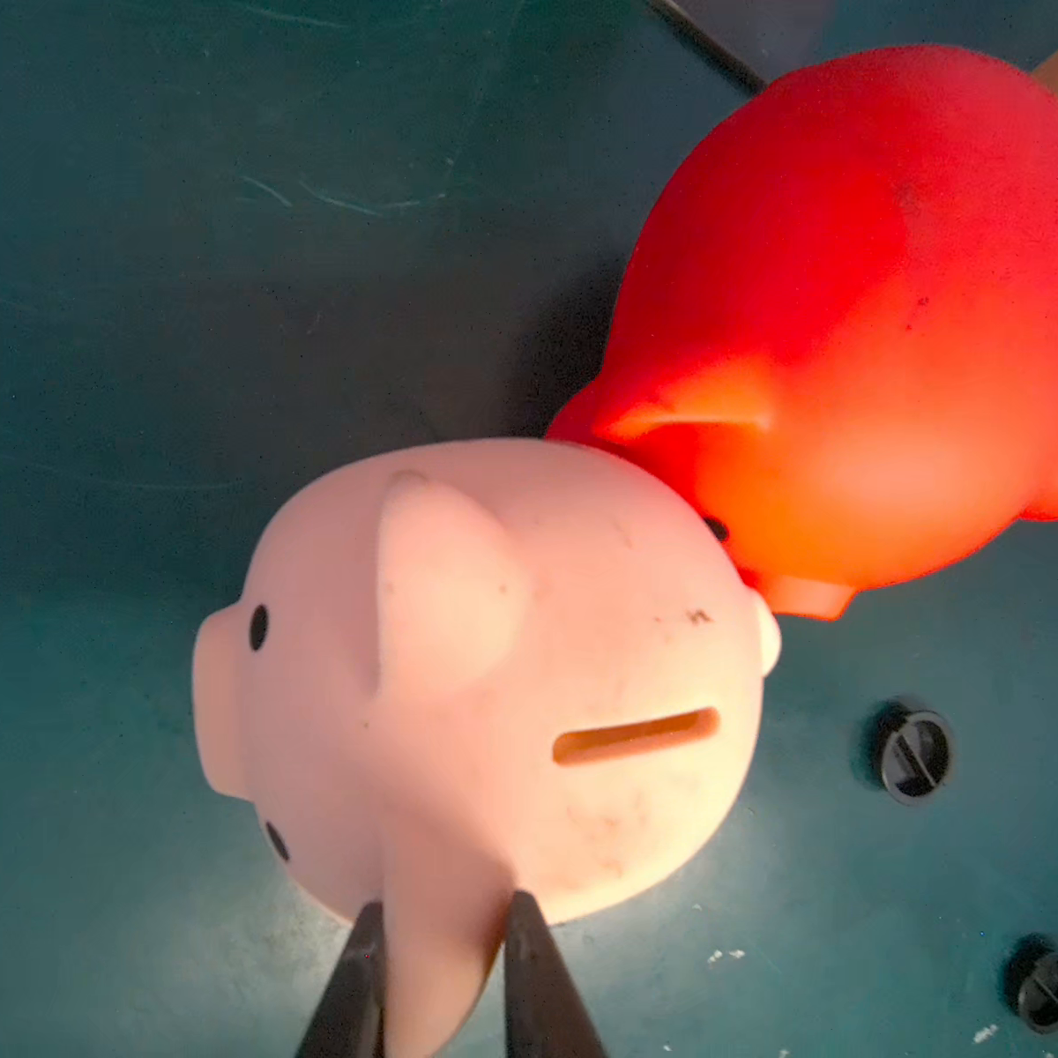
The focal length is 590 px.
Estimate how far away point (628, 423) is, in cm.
12.6
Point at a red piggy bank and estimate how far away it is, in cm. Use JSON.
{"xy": [868, 310], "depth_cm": 10.8}
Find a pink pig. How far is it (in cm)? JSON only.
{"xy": [492, 651], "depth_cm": 8.9}
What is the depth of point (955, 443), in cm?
11.0
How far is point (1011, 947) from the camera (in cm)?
25.6
